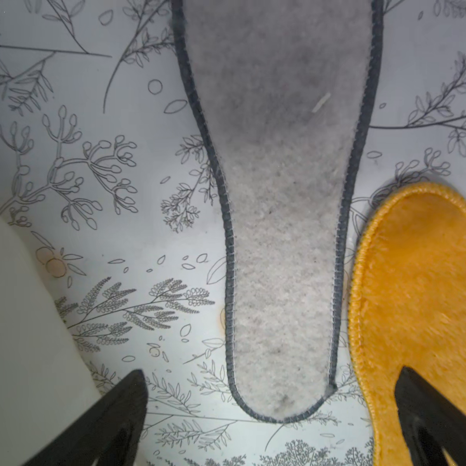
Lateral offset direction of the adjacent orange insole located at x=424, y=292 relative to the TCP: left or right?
Right.
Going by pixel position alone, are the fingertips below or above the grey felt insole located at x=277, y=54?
Below.
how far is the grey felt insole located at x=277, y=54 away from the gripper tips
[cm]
12.2 cm.
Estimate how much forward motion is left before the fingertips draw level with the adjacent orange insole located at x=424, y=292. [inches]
1.6 in.
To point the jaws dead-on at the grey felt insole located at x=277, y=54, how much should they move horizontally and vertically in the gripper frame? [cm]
0.3 cm right and 10.2 cm up.
